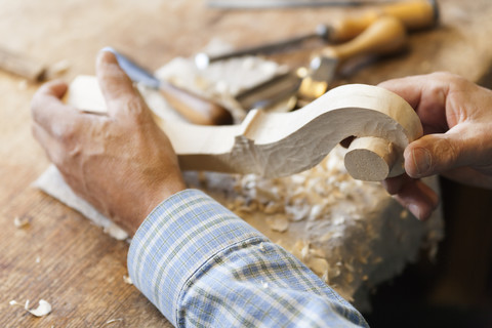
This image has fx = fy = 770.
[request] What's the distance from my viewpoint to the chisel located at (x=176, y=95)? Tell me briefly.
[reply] The z-distance from the camera to the chisel located at (x=176, y=95) is 21.8 in.
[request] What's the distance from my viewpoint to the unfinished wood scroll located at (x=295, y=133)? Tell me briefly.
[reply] The z-distance from the camera to the unfinished wood scroll located at (x=295, y=133) is 17.8 in.
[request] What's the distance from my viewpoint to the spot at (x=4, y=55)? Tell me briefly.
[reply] The z-distance from the camera to the spot at (x=4, y=55) is 24.8 in.
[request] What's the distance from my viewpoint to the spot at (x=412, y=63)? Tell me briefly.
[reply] The z-distance from the camera to the spot at (x=412, y=63) is 24.4 in.
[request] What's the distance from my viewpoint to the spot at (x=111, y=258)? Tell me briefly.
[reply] The z-distance from the camera to the spot at (x=111, y=258) is 18.9 in.
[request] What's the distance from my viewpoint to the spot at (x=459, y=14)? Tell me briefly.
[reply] The z-distance from the camera to the spot at (x=459, y=14) is 26.2 in.
